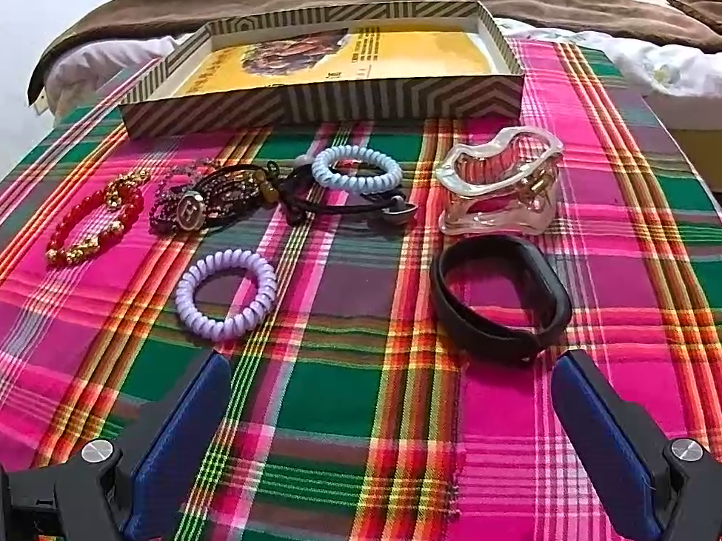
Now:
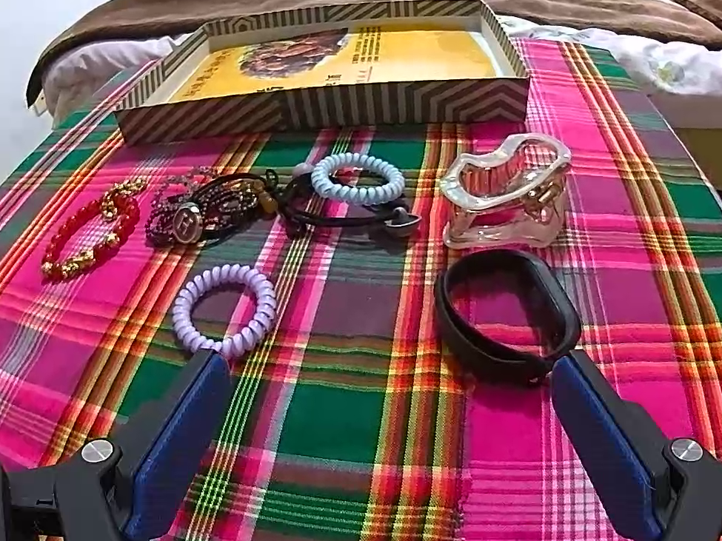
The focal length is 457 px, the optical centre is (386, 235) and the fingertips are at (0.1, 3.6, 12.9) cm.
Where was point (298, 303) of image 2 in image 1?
[298, 286]
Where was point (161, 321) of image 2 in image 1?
[164, 304]
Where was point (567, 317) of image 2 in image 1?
[559, 299]
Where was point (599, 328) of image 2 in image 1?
[590, 310]
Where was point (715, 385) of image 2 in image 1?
[705, 366]
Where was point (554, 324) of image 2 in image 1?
[546, 306]
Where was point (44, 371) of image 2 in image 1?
[47, 353]
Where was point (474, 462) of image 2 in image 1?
[468, 436]
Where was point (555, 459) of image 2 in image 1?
[547, 435]
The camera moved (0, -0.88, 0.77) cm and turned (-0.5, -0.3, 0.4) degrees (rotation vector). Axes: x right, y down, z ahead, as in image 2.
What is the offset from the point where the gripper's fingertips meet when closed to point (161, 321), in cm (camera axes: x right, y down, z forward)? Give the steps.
In image 1: (164, 304)
Lens distortion: too large to triangulate
Depth by eye ~ 20.0 cm
Right of the camera ~ -10.9 cm
Down from the camera ~ 4.2 cm
From the fingertips = (right, down, depth) - fingertips = (-10.9, 4.2, 20.0) - (0.1, 3.6, 12.9) = (-11.0, 0.6, 7.1) cm
Between the fingers? no
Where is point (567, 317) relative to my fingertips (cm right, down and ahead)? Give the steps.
In image 1: (559, 299)
Lens distortion: too large to triangulate
Depth by eye ~ 16.9 cm
Right of the camera ~ 7.2 cm
Down from the camera ~ 3.3 cm
From the fingertips = (right, down, depth) - fingertips = (7.2, 3.3, 16.9) - (0.1, 3.6, 12.9) = (7.1, -0.3, 4.0) cm
Between the fingers? no
